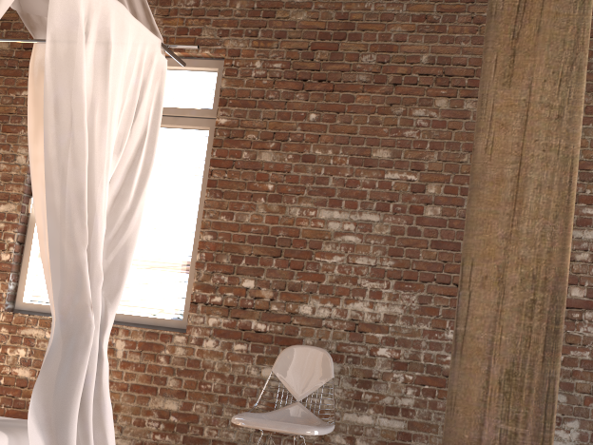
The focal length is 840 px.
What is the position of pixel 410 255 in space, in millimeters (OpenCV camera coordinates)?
(678, 195, 4954)

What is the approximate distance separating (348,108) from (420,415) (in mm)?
1911

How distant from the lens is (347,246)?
5062 millimetres

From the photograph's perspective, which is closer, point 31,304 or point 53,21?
point 53,21

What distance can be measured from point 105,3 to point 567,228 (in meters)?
1.86

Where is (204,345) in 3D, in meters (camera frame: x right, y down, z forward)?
(-0.56, 0.76, 5.21)

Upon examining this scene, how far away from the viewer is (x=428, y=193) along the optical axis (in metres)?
4.99

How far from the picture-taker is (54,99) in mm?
2939

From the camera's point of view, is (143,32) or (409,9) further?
(409,9)

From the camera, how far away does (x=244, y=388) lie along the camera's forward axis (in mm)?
5099

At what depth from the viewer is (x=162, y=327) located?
213 inches

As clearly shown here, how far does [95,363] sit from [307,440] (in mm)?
2038

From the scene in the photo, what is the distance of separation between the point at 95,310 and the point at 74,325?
95 millimetres

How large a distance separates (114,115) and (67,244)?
1.68 feet

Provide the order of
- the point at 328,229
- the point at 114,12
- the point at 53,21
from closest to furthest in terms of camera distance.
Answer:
the point at 53,21, the point at 114,12, the point at 328,229

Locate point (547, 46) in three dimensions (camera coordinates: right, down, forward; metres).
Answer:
(0.69, -0.49, 2.30)

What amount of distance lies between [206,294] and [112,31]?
241 centimetres

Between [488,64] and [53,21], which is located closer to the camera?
[488,64]

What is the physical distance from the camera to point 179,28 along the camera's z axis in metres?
5.61

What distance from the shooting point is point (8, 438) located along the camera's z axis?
3.02 metres

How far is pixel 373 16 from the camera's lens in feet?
17.3

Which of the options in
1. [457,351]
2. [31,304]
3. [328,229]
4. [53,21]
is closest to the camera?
[457,351]

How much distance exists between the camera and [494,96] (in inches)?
91.0
